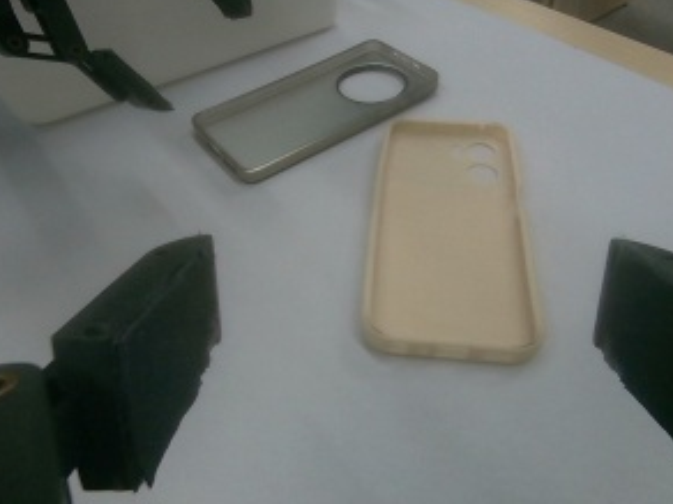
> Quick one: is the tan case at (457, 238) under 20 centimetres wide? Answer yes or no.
yes
